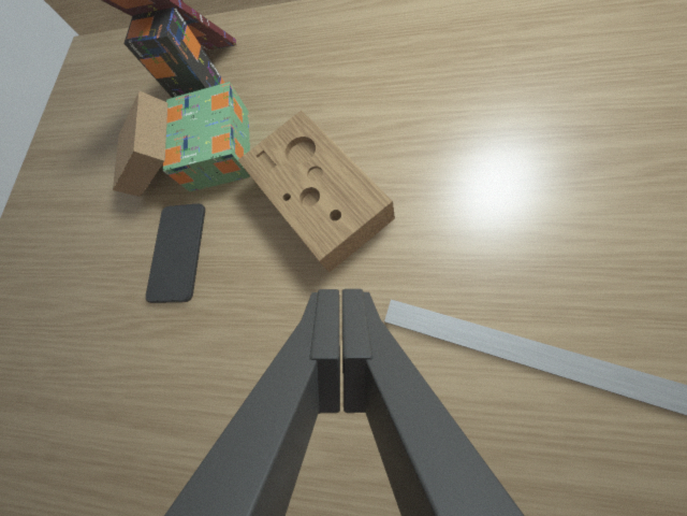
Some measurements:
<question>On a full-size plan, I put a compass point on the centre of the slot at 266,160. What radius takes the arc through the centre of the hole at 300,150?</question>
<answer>1.8 inches</answer>
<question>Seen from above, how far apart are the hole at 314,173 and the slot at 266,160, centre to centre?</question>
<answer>2.8 inches</answer>
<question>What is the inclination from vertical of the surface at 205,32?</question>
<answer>34°</answer>
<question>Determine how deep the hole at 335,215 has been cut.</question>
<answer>0.5 inches</answer>
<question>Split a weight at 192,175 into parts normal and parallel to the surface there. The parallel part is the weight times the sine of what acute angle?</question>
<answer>90°</answer>
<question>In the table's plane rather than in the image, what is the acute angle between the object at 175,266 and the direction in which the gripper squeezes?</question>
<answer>89°</answer>
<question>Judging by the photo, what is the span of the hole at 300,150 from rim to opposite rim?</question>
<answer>1.6 inches</answer>
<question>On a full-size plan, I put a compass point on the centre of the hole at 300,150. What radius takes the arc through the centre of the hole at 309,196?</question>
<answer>2.7 inches</answer>
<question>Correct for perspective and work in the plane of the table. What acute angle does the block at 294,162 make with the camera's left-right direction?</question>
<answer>52°</answer>
